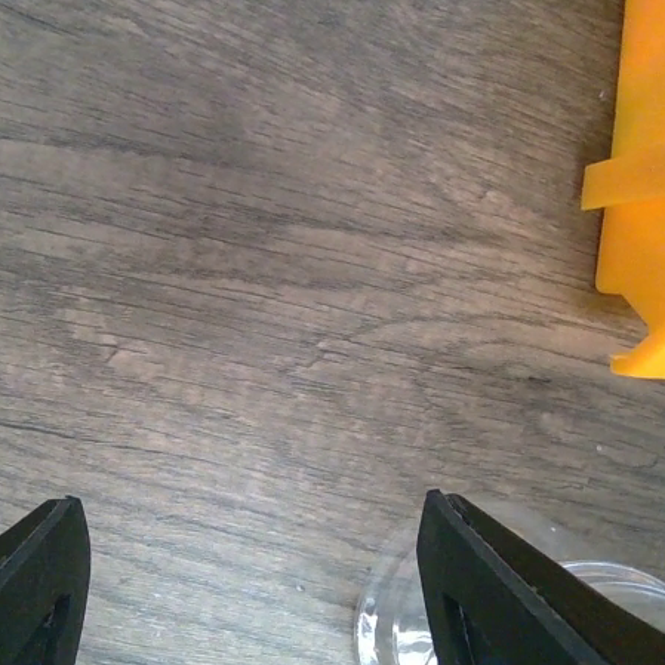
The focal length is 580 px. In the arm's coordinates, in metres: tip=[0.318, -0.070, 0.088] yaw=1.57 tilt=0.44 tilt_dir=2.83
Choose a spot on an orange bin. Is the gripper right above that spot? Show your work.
Orange bin: at (655, 188)
Spot straight below the gripper: (217, 430)
Gap right in the picture ≈ 0.116 m
Gap up in the picture ≈ 0.067 m
Picture right, in the arm's axes = (cos(yaw), sin(yaw)) = (cos(1.57), sin(1.57)) = (0.001, 1.000)
Picture up, in the arm's axes = (-sin(yaw), cos(yaw)) = (-1.000, 0.001)
Move = gap right × picture right + gap up × picture up = 0.116 × (0.001, 1.000) + 0.067 × (-1.000, 0.001) = (-0.067, 0.116) m
Goal = tip + move = (0.318, -0.070) + (-0.067, 0.116) = (0.251, 0.046) m
Distance to move = √((-0.067)² + 0.116²) = 0.134 m
Lined up (within 0.02 m)? 0.134 ≥ 0.02, so no
